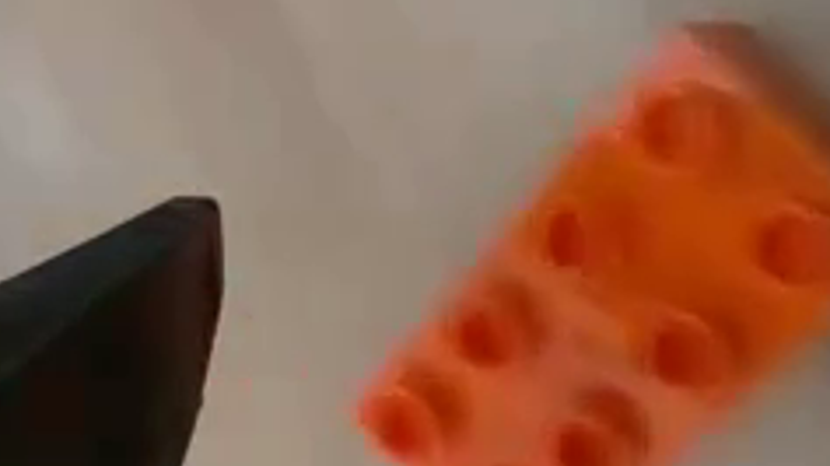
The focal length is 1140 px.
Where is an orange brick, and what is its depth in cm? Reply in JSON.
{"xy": [642, 296], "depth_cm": 12.6}
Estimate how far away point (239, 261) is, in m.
0.168
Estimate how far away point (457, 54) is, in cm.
15.0
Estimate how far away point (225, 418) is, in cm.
17.1
